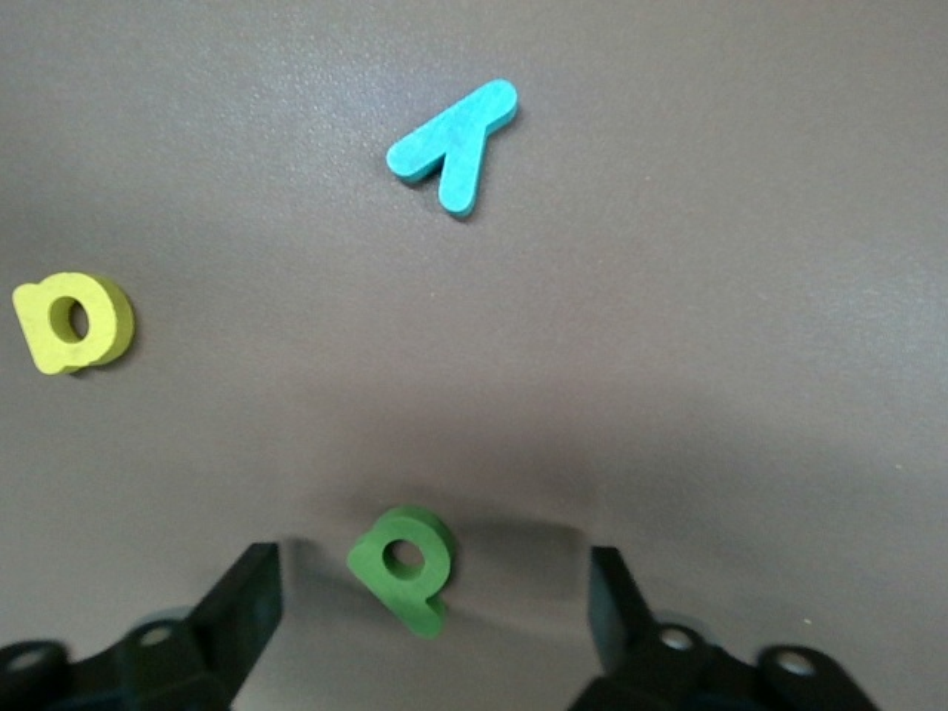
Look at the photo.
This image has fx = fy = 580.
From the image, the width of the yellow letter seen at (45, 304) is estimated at 2.7cm.
